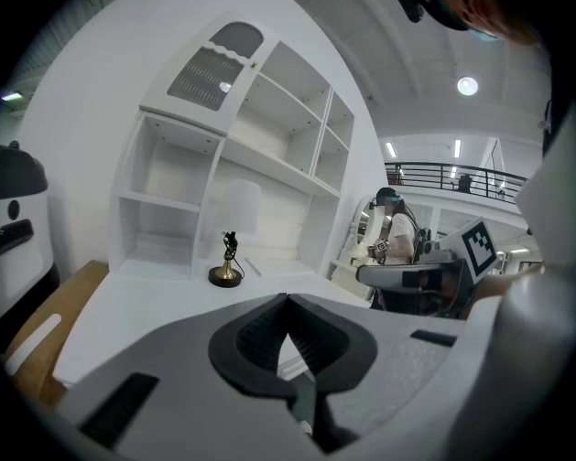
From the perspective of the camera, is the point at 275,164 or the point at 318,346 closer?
the point at 318,346

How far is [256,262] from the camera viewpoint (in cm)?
73.9

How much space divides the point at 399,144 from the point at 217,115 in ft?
19.557

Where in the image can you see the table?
(160, 303)

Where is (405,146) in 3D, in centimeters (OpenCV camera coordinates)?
(409.2, -293.4, 350.5)

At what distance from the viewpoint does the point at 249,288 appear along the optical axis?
0.500 m

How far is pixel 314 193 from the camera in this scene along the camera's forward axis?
34.68 inches

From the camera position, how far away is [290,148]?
0.749 meters

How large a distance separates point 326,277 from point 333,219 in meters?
0.800

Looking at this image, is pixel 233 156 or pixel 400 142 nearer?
pixel 233 156

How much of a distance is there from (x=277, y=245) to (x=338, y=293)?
46.9 centimetres

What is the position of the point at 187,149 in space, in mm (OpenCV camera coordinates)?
(-446, -358, 480)

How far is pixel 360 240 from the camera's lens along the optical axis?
5.119 feet

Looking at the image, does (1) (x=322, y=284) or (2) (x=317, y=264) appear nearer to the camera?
(1) (x=322, y=284)

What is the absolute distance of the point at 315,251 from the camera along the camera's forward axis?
35.06 inches

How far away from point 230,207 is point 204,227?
0.308 m

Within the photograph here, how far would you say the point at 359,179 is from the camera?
1.382 meters

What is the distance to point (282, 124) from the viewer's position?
0.684 metres
